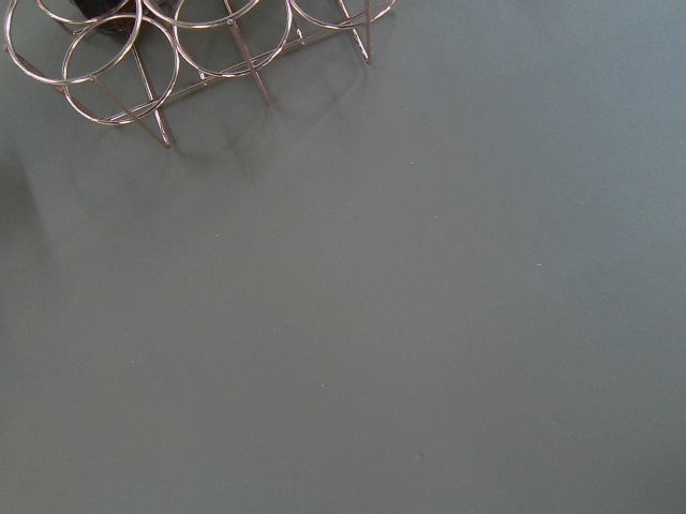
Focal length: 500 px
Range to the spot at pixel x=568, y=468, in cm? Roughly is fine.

36 centimeters

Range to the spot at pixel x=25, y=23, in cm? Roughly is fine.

45 centimeters

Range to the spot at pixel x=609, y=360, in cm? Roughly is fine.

37 centimeters

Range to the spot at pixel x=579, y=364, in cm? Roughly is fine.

37 centimeters

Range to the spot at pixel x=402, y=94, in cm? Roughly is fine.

41 centimeters

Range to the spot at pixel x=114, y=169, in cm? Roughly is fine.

42 centimeters

